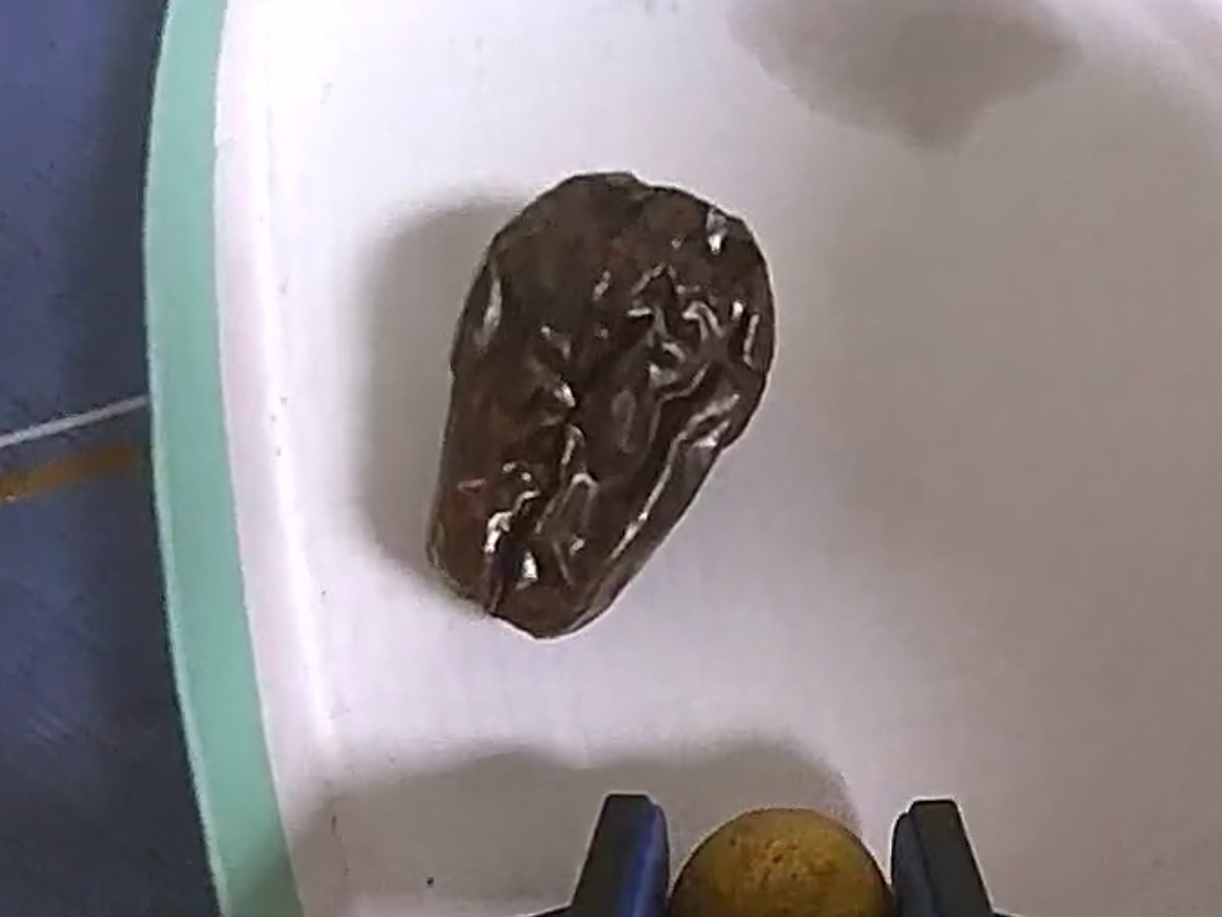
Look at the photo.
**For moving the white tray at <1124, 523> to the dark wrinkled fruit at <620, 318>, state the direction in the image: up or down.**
up

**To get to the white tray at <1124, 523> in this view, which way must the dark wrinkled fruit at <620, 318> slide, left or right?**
right

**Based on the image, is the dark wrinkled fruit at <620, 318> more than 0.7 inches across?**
yes

